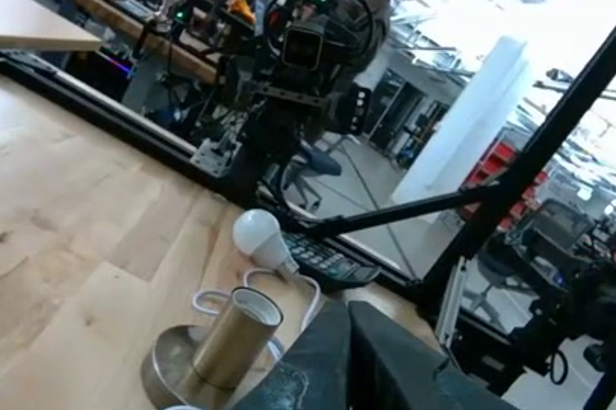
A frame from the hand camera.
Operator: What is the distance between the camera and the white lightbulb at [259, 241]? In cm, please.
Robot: The white lightbulb at [259, 241] lies at roughly 60.1 centimeters from the camera.
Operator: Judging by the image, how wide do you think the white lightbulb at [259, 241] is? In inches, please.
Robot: The real-world width of the white lightbulb at [259, 241] is close to 1.9 inches.
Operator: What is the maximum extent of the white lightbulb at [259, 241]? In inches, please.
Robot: Physically, the white lightbulb at [259, 241] is about 3.1 inches in length.
